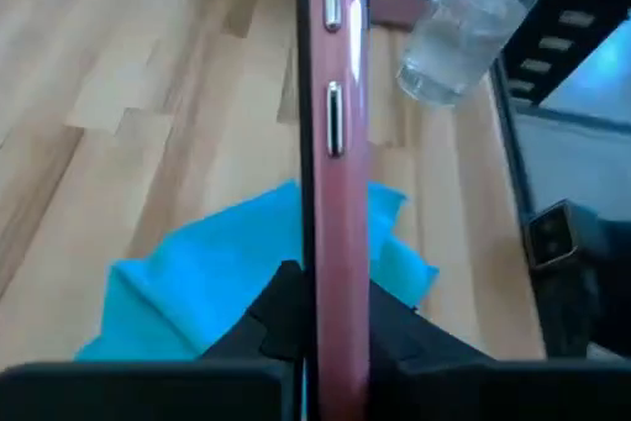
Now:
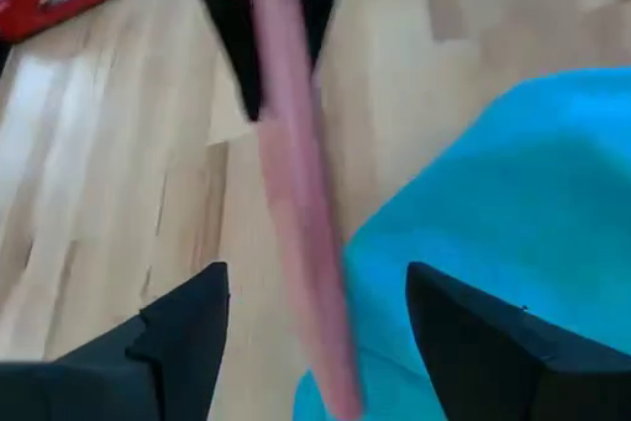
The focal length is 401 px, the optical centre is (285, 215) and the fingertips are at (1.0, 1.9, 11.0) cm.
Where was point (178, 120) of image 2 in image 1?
[40, 91]
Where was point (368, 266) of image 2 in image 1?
[171, 253]
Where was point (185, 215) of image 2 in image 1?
[16, 178]
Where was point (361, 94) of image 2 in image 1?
[213, 135]
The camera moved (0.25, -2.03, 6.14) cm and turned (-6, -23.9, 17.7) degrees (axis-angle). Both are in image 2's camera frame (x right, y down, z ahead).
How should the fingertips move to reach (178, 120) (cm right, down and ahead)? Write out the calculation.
Same point in image 1: (40, 91)
Lens distortion: small, but the point shifts too little to triangulate reliably
Estimated depth: about 33.8 cm
Right of the camera = (x - centre x) * depth / focal length = (178 - 285) * 33.8 / 401 = -9.0 cm
Down from the camera = (y - centre y) * depth / focal length = (120 - 215) * 33.8 / 401 = -8.0 cm
Offset = (right, down, depth) - fingertips = (-9.0, -8.0, 33.8) - (1.0, 1.9, 11.0) = (-10.0, -9.9, 22.8) cm
Would closing now pinch that exact spot? no
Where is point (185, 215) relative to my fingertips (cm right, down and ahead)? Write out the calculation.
Same point in image 1: (16, 178)
Lens distortion: small
Corrected for the turn = (16, 178) rotated by (6, 23.9, -17.7) degrees = (207, 192)
Parallax in y = 192 - 215 = -23 px
Pixels from centre = 192 - 215 = -23 px
Depth = (focal length * move down - pixels from centre * move ahead) / parallax = (401 * (-2.03) - (-23) * 6.14) / (-23) = (-814.03 - (-141.22)) / (-23) = -672.81 / (-23) = 29.3 cm
Right of the camera = (x - centre x) * depth / focal length = (185 - 285) * 29.3 / 401 = -7.3 cm
Down from the camera = (y - centre y) * depth / focal length = (215 - 215) * 29.3 / 401 = 0.0 cm
Offset = (right, down, depth) - fingertips = (-7.3, 0.0, 29.3) - (1.0, 1.9, 11.0) = (-8.3, -1.9, 18.3) cm
Would closing now pinch that exact spot? no
